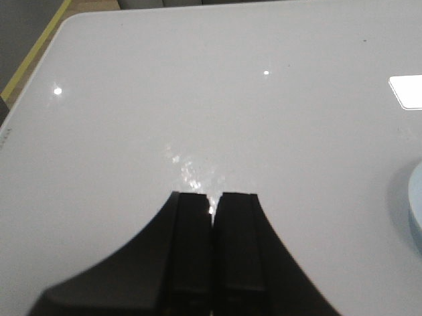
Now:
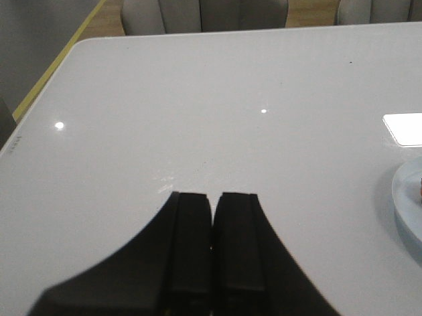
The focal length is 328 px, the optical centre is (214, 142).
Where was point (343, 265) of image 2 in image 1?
[353, 271]
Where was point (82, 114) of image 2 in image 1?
[76, 100]
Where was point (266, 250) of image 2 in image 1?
on the gripper
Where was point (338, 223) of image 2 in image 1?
[348, 224]
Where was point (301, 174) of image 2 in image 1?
[309, 169]
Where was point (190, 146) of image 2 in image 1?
[192, 138]
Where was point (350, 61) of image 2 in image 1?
[362, 38]
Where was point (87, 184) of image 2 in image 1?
[85, 180]
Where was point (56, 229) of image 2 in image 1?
[55, 231]
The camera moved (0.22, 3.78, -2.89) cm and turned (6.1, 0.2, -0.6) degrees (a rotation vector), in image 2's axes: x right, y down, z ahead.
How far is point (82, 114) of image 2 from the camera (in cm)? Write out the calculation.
Match in image 1: (76, 100)
Lens distortion: small
With the camera's turn undone = (76, 100) rotated by (-6.1, -0.2, 0.6) degrees = (76, 134)
Parallax in y = 134 − 114 = 20 px
Pixels from centre = 134 − 142 = -8 px
Depth = (focal length × move down − pixels from centre × move ahead) ÷ parallax = (328 × 3.78 − (-8) × (-2.89)) ÷ 20 = (1239.84 − 23.12) ÷ 20 = 1216.72 ÷ 20 = 60.8 cm
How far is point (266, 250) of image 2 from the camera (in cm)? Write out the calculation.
Match in image 1: it moves with the camera, so can't triangulate
Estimated depth ≈ 8.2 cm
